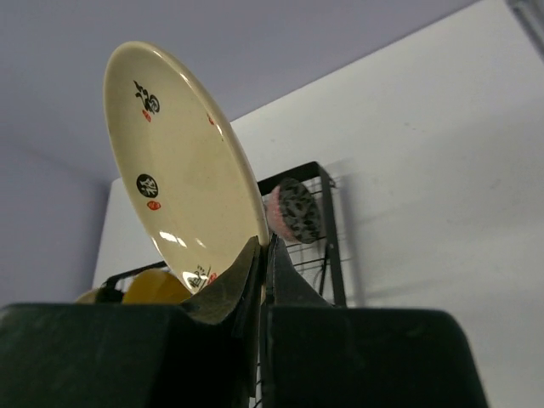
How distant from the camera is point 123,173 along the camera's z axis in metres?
0.226

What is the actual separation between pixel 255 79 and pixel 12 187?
69.7 cm

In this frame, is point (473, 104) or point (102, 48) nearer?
point (473, 104)

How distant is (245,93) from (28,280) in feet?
2.347

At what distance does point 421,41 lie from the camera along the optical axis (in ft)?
2.118

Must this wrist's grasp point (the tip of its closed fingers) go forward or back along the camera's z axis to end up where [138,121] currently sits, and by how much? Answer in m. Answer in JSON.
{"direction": "forward", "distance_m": 0.049}

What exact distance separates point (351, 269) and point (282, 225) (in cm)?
14.0

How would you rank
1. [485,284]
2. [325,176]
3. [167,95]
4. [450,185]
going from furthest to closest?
[325,176]
[450,185]
[485,284]
[167,95]

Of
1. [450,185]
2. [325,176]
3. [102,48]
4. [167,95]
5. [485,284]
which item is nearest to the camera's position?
[167,95]

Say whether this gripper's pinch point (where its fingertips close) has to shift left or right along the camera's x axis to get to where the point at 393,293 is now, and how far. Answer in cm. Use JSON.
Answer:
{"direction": "right", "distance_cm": 17.9}

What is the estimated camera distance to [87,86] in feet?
2.433

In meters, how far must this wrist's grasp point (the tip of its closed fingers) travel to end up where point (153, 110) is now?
0.101

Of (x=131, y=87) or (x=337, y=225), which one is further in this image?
(x=337, y=225)

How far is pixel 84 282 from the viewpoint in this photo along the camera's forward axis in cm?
95.0

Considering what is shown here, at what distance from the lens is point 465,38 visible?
0.598 metres

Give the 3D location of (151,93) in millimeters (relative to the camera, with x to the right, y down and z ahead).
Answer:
(-67, -58, 176)

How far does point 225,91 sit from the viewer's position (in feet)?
2.554

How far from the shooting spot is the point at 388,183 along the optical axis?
574mm

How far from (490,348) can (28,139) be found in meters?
1.109

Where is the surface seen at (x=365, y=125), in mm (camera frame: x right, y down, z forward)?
(168, -149, 642)

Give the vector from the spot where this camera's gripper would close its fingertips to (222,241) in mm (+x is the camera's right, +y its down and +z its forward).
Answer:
(-28, 5, 49)

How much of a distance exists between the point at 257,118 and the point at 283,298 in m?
0.771

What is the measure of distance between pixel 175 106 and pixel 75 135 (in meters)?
0.875

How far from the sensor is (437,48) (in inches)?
24.48

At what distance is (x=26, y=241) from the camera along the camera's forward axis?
2.806 ft

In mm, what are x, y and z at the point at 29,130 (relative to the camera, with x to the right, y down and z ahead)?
(-647, -187, 857)

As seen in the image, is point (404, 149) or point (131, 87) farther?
point (404, 149)
